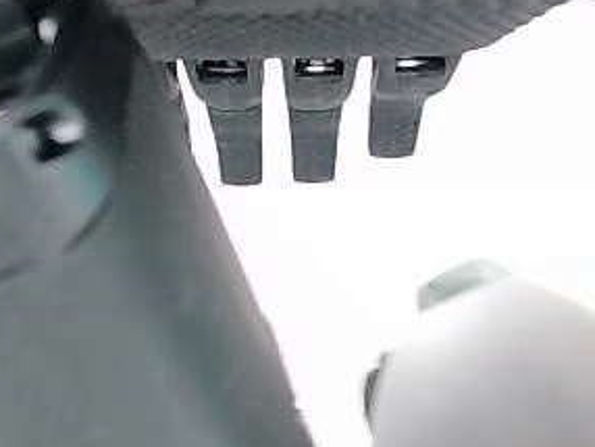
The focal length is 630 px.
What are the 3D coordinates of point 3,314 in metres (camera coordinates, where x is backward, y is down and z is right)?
(-0.056, 0.008, -0.027)

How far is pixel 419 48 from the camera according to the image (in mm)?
81

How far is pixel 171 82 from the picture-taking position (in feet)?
0.291

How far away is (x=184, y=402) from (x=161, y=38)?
4.3 cm

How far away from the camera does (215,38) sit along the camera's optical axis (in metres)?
0.076

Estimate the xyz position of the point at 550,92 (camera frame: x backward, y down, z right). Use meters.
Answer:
(-0.523, -0.104, 0.199)

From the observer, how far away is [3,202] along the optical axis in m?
0.052

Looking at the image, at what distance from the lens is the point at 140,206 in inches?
2.40

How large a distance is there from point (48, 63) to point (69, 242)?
0.016 meters

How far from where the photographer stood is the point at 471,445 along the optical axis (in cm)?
11.6

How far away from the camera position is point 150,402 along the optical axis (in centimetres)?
6.6

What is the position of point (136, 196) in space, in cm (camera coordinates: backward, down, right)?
(-6.0, -0.3, -1.6)

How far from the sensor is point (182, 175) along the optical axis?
0.068 m

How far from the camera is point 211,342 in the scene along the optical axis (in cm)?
6.9

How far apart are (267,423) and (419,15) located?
0.170 ft
